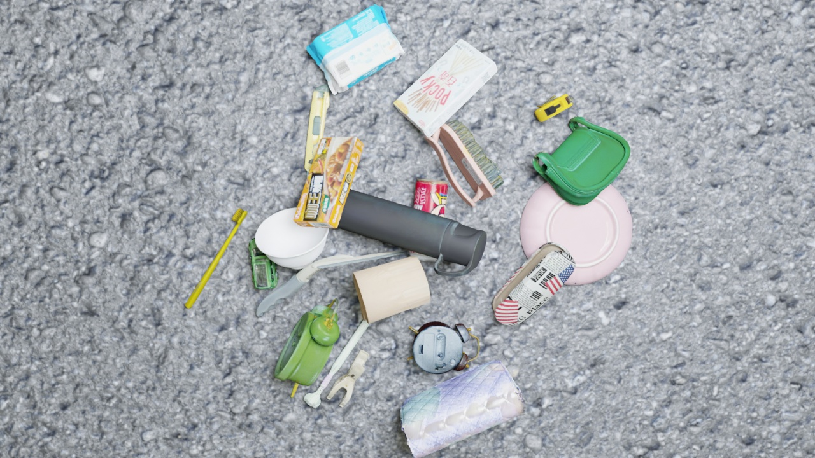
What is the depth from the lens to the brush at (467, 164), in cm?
95.7
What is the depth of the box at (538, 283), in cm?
95.1
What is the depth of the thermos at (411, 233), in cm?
90.7
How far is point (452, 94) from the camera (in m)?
0.934
